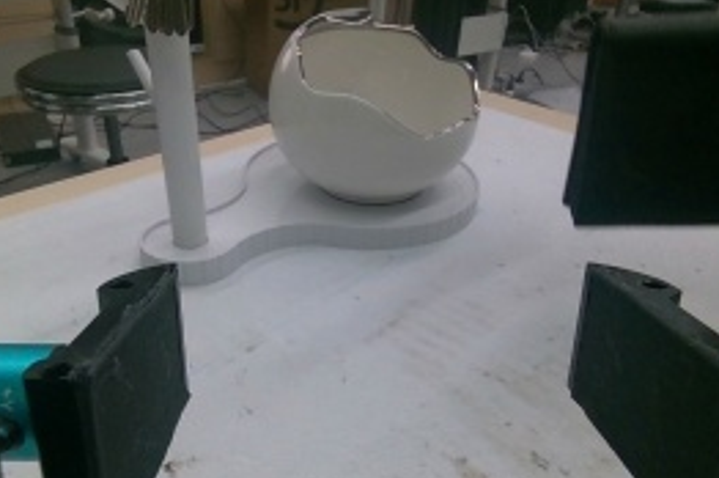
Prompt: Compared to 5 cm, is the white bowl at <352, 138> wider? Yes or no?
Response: Yes

